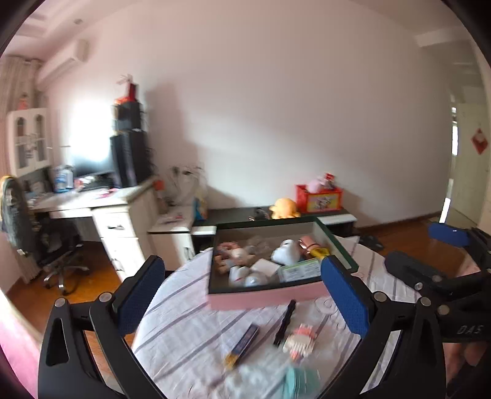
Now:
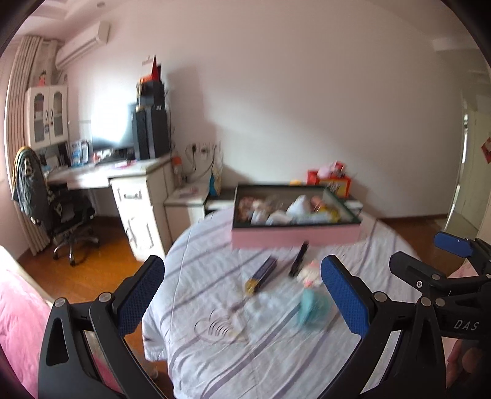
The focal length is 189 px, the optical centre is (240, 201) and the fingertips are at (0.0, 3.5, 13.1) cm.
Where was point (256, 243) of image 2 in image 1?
[236, 305]
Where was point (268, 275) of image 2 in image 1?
[250, 345]
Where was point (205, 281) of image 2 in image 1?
[182, 353]
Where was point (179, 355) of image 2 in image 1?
out of view
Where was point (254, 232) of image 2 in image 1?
[233, 295]
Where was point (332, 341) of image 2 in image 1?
out of view
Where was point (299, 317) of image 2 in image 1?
[284, 393]
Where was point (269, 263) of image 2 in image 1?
[250, 334]
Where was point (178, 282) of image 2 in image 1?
[154, 355]
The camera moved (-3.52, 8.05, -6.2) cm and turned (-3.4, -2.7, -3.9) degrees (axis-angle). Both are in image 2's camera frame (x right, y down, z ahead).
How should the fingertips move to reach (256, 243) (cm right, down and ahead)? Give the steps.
Match in image 1: (236, 305)
Lens distortion: too large to triangulate
Depth by eye ≈ 36.7 cm
Right of the camera = (x − centre x) × depth ÷ focal length = (256 − 240) × 36.7 ÷ 189 = 3.1 cm
Down from the camera = (y − centre y) × depth ÷ focal length = (243 − 201) × 36.7 ÷ 189 = 8.2 cm
From the fingertips = (right, down, depth) − fingertips = (3.1, 8.2, 36.7) − (0.0, 3.5, 13.1) = (3.1, 4.7, 23.6) cm
Would closing now pinch that exact spot? no
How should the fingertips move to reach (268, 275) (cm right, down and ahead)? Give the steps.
Match in image 1: (250, 345)
Lens distortion: too large to triangulate
Depth by eye ≈ 30.0 cm
Right of the camera ≈ 4.7 cm
Down from the camera ≈ 12.3 cm
From the fingertips = (right, down, depth) − fingertips = (4.7, 12.3, 30.0) − (0.0, 3.5, 13.1) = (4.7, 8.8, 16.9) cm
Would closing now pinch that exact spot? no
